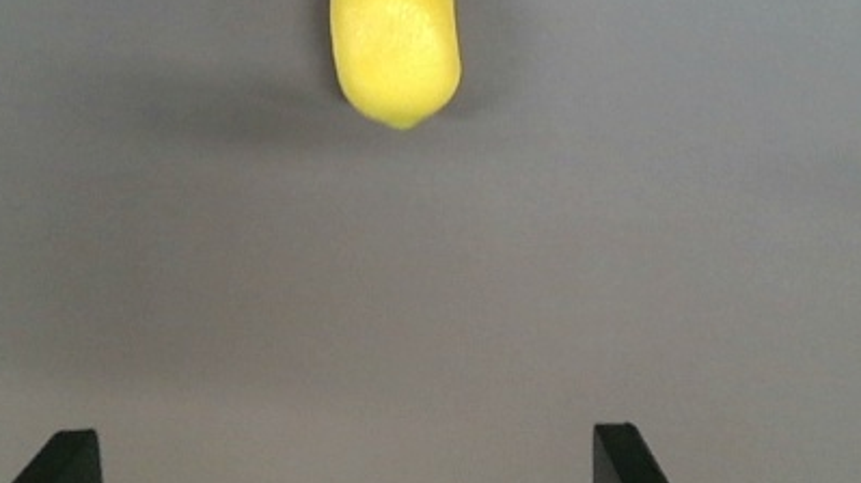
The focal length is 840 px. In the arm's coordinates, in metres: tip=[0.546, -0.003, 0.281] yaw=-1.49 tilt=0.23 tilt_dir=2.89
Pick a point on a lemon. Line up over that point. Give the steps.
Lemon: at (395, 54)
Spot straight below the gripper: (413, 101)
Offset right in the picture ≈ -0.007 m
Offset up in the picture ≈ 0.022 m
Picture right, in the arm's axes = (cos(yaw), sin(yaw)) = (cos(-1.49), sin(-1.49)) = (0.081, -0.997)
Picture up, in the arm's axes = (-sin(yaw), cos(yaw)) = (0.997, 0.081)
Move = offset right · picture right + offset up · picture up = -0.007 · (0.081, -0.997) + 0.022 · (0.997, 0.081) = (0.021, 0.009) m
New position = tip + move = (0.546, -0.003) + (0.021, 0.009) = (0.567, 0.006) m
Length of the move = √(0.021² + 0.009²) = 0.023 m
Already lined up (within 0.02 m)? 0.023 ≥ 0.02, so no
